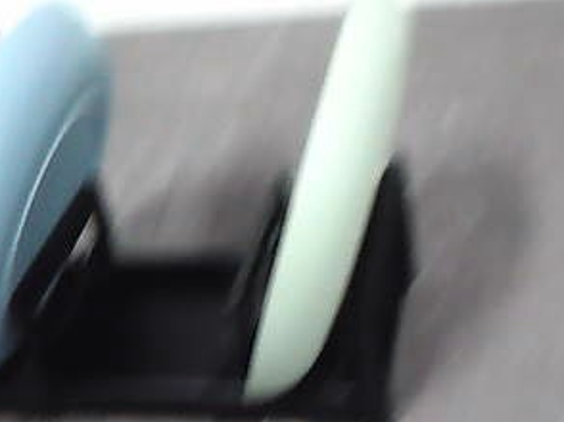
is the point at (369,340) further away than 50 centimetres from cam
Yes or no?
no

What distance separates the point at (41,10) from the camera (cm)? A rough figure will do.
40

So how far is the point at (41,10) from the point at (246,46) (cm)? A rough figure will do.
40

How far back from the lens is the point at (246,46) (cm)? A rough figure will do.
78

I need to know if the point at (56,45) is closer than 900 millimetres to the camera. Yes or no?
yes

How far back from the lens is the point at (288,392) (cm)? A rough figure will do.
41

